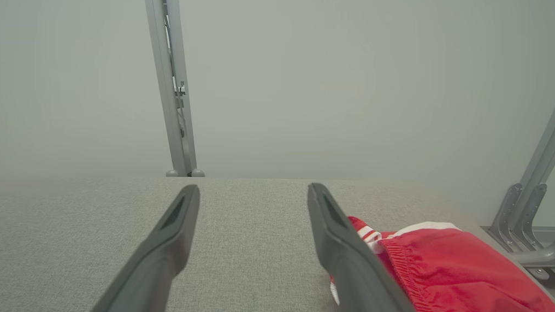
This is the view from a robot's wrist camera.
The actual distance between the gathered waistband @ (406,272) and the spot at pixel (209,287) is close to 7.4 inches.
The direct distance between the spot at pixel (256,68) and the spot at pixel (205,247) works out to 18.4 inches.
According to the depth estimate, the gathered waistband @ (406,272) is 9.6 inches from the camera.
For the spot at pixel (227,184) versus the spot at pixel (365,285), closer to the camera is the spot at pixel (365,285).
